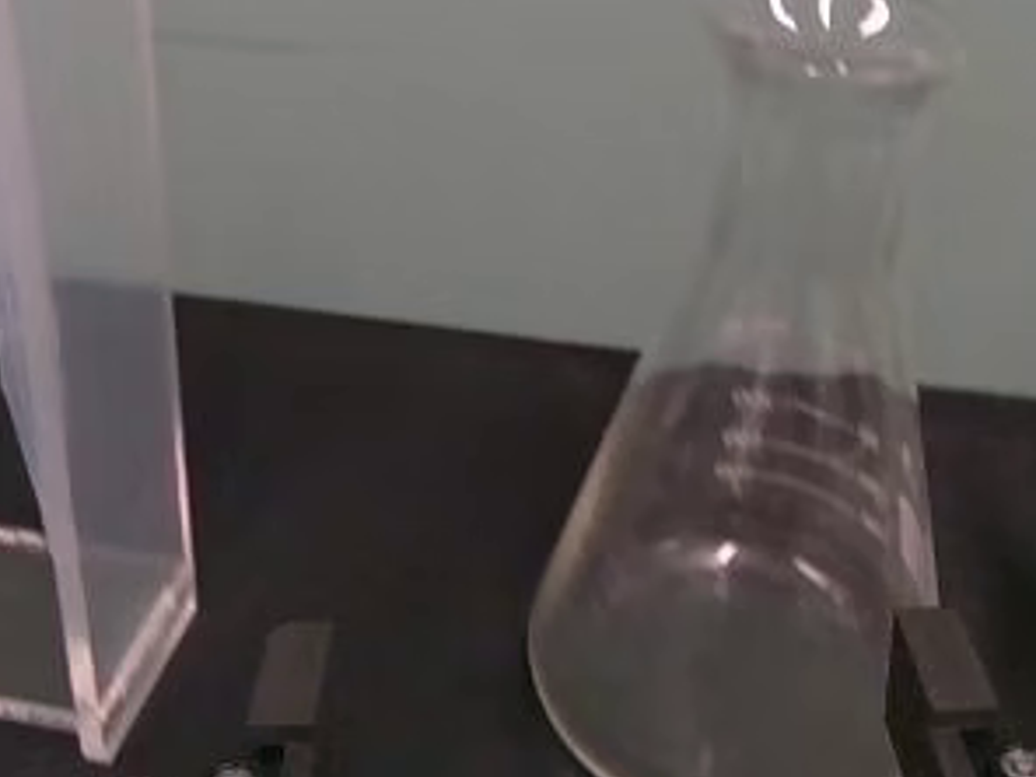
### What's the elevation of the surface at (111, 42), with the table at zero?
13.4 centimeters.

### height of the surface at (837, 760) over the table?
1.8 centimeters.

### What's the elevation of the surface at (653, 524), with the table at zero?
5.7 centimeters.

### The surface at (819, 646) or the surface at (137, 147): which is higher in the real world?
The surface at (137, 147).

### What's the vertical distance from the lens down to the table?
22.3 centimeters.

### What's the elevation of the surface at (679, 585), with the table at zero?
4.7 centimeters.

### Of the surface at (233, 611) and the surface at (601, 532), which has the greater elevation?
The surface at (601, 532).

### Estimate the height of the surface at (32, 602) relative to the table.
0.0 centimeters.

